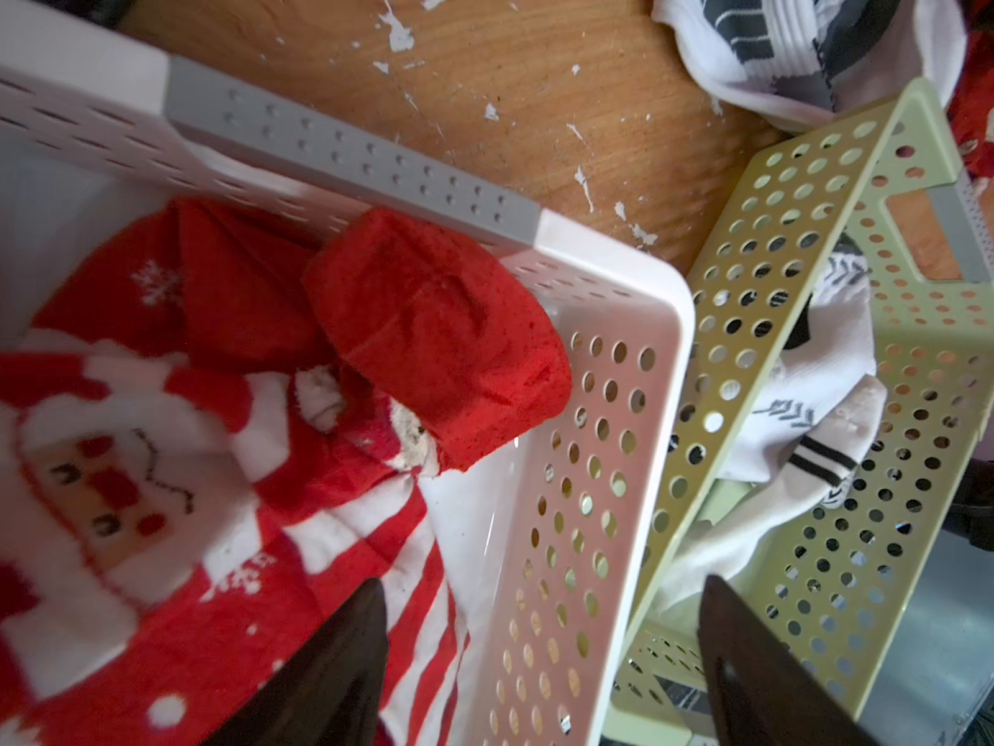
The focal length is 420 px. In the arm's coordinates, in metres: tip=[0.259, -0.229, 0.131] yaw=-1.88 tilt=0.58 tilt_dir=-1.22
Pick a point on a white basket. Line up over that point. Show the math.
White basket: at (83, 125)
Spot straight below the gripper: (447, 473)
Error right in the picture ≈ -0.085 m
Error up in the picture ≈ 0.099 m
Picture right, in the arm's axes = (cos(yaw), sin(yaw)) = (cos(-1.88), sin(-1.88)) = (-0.304, -0.953)
Picture up, in the arm's axes = (-sin(yaw), cos(yaw)) = (0.953, -0.304)
Move = error right × picture right + error up × picture up = -0.085 × (-0.304, -0.953) + 0.099 × (0.953, -0.304) = (0.120, 0.051) m
New position = tip + move = (0.259, -0.229) + (0.120, 0.051) = (0.379, -0.178) m
Distance to move = √(0.120² + 0.051²) = 0.130 m
Lined up already (within 0.02 m)? 0.130 ≥ 0.02, so no
